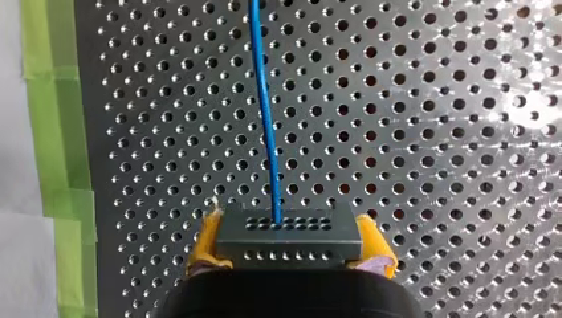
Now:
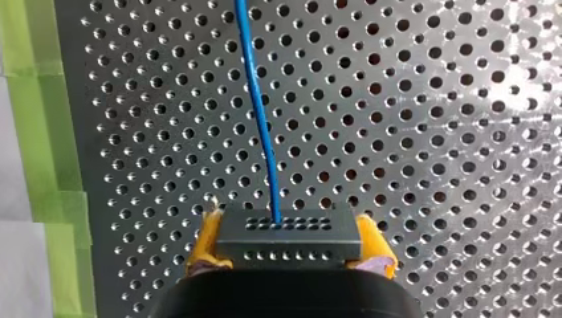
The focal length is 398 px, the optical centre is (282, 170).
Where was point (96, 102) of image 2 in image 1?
[107, 107]
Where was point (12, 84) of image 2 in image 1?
[31, 86]
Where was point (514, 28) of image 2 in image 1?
[507, 58]
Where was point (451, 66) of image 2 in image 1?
[444, 91]
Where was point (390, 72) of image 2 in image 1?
[385, 93]
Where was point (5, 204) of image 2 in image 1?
[18, 198]
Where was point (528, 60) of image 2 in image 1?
[518, 89]
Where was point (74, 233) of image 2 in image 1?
[81, 230]
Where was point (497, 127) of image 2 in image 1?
[486, 151]
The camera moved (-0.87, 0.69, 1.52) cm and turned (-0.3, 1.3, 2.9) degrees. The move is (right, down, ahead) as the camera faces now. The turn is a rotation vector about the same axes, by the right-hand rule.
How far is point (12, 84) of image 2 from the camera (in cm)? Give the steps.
Match in image 1: (31, 86)
Lens distortion: small
Without the rotation = (31, 86) rotated by (0.3, -1.3, -2.9) degrees = (14, 96)
Parallax in y = 96 − 84 = 12 px
Pixels from centre = 96 − 170 = -74 px
Depth = (focal length × move down − pixels from centre × move ahead) ÷ parallax = (398 × 0.69 − (-74) × 1.52) ÷ 12 = (274.62 − (-112.48)) ÷ 12 = 387.1 ÷ 12 = 32.3 cm
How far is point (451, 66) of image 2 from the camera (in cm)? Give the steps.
Match in image 1: (444, 91)
Lens distortion: small
Without the rotation = (444, 91) rotated by (0.3, -1.3, -2.9) degrees = (430, 82)
Parallax in x = 430 − 451 = -21 px
Pixels from centre = 430 − 282 = 148 px
Depth = (focal length × move right − pixels from centre × move ahead) ÷ parallax = (398 × (-0.87) − 148 × 1.52) ÷ (-21) = (-346.26 − 224.96) ÷ (-21) = -571.22 ÷ (-21) = 27.2 cm
